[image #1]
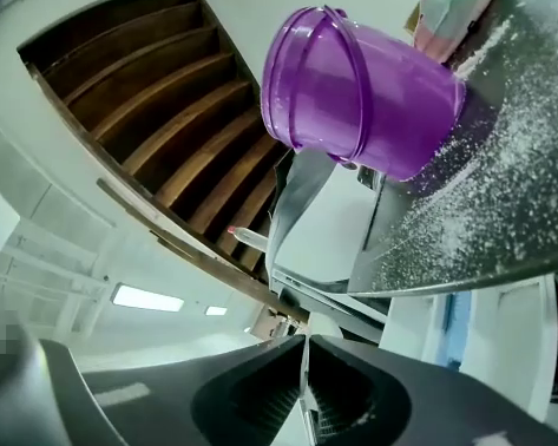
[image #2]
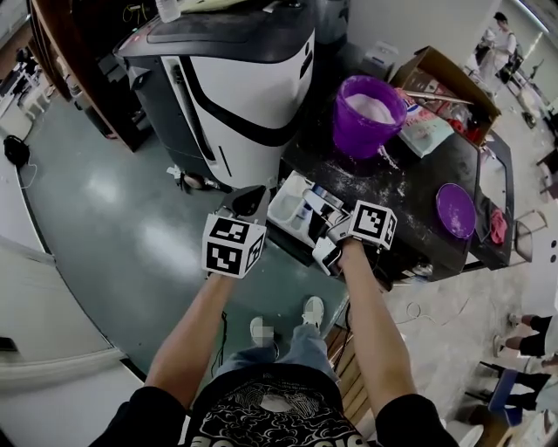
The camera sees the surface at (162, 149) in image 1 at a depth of 0.96 metres.
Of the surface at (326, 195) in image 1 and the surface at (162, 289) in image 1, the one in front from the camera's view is the surface at (326, 195) in image 1.
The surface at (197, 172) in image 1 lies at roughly 1.12 metres from the camera.
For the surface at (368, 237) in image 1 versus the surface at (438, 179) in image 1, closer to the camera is the surface at (438, 179) in image 1.
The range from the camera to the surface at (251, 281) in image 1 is 1.49 metres.
